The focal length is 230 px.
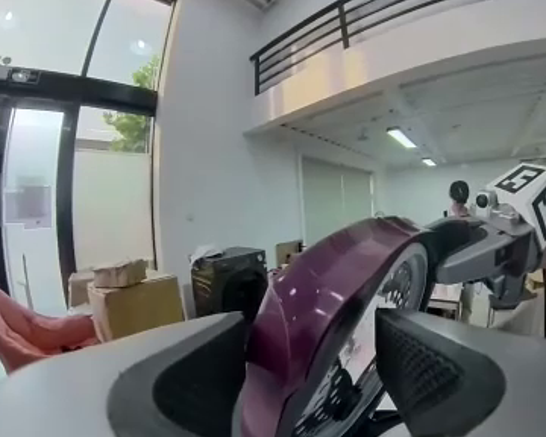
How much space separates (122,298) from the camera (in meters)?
1.287

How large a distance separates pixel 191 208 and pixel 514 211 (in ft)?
9.252

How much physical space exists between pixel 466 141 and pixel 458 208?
3416 millimetres

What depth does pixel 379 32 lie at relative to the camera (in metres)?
1.773

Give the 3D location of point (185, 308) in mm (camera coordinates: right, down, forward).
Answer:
(-994, 1017, 2496)

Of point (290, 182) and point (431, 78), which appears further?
point (290, 182)

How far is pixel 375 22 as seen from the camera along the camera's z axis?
177.4cm

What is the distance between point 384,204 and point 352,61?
15.003 ft

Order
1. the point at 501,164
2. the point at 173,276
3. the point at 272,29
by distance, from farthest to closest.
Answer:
the point at 501,164 → the point at 272,29 → the point at 173,276

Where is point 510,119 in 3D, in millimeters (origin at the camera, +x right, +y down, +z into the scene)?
(3788, -1578, 2315)

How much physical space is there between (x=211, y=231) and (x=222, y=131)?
1321 millimetres

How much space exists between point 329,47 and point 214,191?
226.9cm

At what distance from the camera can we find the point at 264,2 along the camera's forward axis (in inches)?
115.61

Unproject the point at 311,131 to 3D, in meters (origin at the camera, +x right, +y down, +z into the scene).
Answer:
(0.679, -1.593, 3.936)

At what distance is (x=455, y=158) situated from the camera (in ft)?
13.854

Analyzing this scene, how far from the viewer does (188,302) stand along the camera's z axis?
2.438 m

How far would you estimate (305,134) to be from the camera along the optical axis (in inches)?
161.88

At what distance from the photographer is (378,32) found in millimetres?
1785

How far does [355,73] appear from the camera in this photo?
6.035ft

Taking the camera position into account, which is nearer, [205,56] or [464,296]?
[464,296]

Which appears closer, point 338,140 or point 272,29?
point 272,29

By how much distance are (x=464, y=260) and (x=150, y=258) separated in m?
3.002

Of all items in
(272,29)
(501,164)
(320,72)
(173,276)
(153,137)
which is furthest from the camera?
(501,164)
